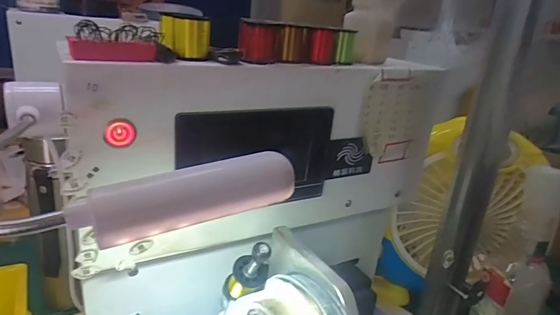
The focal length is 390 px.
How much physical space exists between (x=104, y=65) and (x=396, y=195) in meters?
0.319

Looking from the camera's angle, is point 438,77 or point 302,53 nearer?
point 302,53

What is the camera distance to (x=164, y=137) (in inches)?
10.92

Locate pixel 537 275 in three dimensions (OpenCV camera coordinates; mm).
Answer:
(297, 136, 450)

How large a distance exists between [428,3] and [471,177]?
0.332m

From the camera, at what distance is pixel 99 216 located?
0.444 feet

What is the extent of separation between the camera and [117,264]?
293 mm

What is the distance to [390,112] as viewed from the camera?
0.372 meters

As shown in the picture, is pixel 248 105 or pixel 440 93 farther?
pixel 440 93

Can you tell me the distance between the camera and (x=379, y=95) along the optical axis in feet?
1.179

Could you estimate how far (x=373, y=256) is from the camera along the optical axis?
0.508 metres

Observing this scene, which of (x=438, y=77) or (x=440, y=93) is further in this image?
(x=440, y=93)

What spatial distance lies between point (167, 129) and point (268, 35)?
0.106 metres

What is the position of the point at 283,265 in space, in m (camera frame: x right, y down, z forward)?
(0.003, 0.090, 0.327)

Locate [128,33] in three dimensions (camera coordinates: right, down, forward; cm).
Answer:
(-9.7, -8.0, 25.0)

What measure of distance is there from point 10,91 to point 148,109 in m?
0.088

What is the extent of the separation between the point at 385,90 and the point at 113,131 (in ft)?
0.777

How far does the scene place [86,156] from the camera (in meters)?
0.256

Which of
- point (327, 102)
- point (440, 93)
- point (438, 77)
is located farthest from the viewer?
point (440, 93)

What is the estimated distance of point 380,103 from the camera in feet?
1.191

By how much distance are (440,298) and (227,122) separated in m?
0.278

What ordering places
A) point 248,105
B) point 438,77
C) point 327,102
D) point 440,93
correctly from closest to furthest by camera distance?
point 248,105 → point 327,102 → point 438,77 → point 440,93

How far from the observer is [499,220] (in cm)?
47.2
